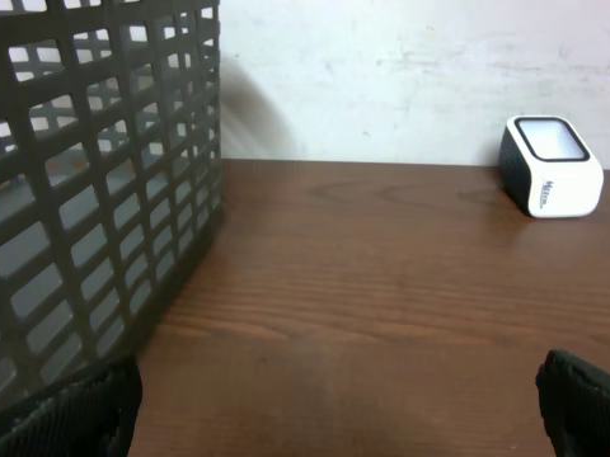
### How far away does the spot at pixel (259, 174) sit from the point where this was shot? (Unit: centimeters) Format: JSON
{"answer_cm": 58.9}

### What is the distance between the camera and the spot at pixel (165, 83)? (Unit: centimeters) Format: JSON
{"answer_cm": 28.1}

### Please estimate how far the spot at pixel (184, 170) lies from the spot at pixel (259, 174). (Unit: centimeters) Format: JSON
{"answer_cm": 26.3}

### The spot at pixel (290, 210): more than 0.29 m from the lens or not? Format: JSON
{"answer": true}

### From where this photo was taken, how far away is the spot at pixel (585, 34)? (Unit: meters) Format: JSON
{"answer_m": 0.486}

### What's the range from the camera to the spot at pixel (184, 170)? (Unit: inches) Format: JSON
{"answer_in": 13.0}

